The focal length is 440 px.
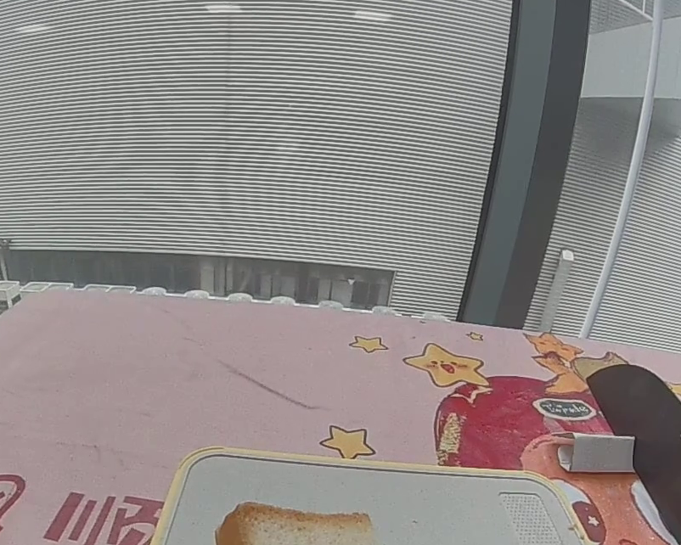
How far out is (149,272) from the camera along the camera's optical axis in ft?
2.858

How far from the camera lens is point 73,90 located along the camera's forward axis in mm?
753

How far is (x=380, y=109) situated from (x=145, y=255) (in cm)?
52.7

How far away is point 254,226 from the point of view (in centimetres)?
85.7

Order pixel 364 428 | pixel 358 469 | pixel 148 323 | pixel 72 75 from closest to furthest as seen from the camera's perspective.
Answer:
pixel 358 469
pixel 364 428
pixel 148 323
pixel 72 75

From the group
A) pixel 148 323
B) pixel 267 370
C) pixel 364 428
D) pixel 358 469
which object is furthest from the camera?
pixel 148 323

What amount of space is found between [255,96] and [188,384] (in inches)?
23.50

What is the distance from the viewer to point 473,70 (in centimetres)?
79.2

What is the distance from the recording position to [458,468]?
0.970 ft

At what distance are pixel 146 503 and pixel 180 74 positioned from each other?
75.5 centimetres

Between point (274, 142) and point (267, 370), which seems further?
point (274, 142)

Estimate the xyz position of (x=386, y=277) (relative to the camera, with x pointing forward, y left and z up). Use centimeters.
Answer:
(90.1, -9.1, -0.9)

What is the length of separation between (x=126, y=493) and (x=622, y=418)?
15.08 inches

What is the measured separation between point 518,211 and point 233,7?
611 millimetres

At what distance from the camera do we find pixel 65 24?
0.715 m

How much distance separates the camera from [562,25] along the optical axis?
718 mm

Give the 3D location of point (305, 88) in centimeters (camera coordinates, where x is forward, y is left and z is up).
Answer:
(78.8, 5.3, 32.5)

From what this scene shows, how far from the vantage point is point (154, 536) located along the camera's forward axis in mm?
197

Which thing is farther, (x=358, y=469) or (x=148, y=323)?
(x=148, y=323)

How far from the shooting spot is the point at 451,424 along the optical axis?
35.2 centimetres

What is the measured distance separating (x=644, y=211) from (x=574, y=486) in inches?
30.66

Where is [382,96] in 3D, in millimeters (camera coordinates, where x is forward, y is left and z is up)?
(800, -79, 311)

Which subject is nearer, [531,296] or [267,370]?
[267,370]
